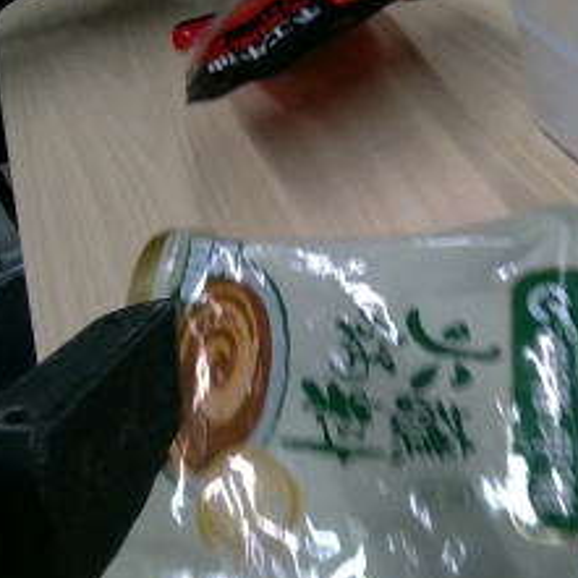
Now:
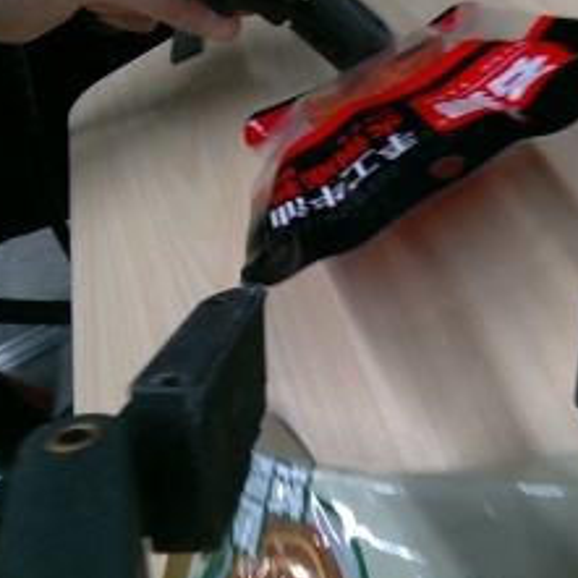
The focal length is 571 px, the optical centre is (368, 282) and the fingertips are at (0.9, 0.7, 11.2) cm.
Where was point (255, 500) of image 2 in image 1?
[198, 268]
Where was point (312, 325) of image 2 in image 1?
[236, 176]
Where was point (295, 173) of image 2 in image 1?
[226, 41]
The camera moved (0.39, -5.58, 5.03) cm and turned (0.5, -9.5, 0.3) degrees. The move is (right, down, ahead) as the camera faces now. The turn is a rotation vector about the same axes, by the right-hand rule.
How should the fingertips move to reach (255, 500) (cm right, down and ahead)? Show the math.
Same point in image 1: (198, 268)
Lens distortion: small
Without the rotation = (198, 268) rotated by (-0.5, 9.5, -0.3) degrees = (297, 274)
Parallax in y = 274 - 500 = -226 px
Pixels from centre = 274 - 282 = -8 px
Depth = (focal length × move down - pixels from centre × move ahead) / parallax = (571 × (-5.58) - (-8) × 5.03) / (-226) = (-3186.18 - (-40.24)) / (-226) = -3145.94 / (-226) = 13.9 cm
Right of the camera = (x - centre x) × depth / focal length = (255 - 368) × 13.9 / 571 = -2.8 cm
Down from the camera = (y - centre y) × depth / focal length = (500 - 282) × 13.9 / 571 = 5.3 cm
From the fingertips = (right, down, depth) - fingertips = (-2.8, 5.3, 13.9) - (0.9, 0.7, 11.2) = (-3.7, 4.6, 2.7) cm
Between the fingers? no
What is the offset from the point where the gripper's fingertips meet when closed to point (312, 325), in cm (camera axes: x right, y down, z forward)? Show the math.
Same point in image 1: (236, 176)
Lens distortion: small
Without the rotation = (236, 176) rotated by (-0.5, 9.5, -0.3) degrees = (333, 184)
Parallax in y = 184 - 325 = -141 px
Pixels from centre = 184 - 282 = -98 px
Depth = (focal length × move down - pixels from centre × move ahead) / parallax = (571 × (-5.58) - (-98) × 5.03) / (-141) = (-3186.18 - (-492.94)) / (-141) = -2693.24 / (-141) = 19.1 cm
Right of the camera = (x - centre x) × depth / focal length = (312 - 368) × 19.1 / 571 = -1.9 cm
Down from the camera = (y - centre y) × depth / focal length = (325 - 282) × 19.1 / 571 = 1.4 cm
From the fingertips = (right, down, depth) - fingertips = (-1.9, 1.4, 19.1) - (0.9, 0.7, 11.2) = (-2.8, 0.7, 7.9) cm
Between the fingers? no
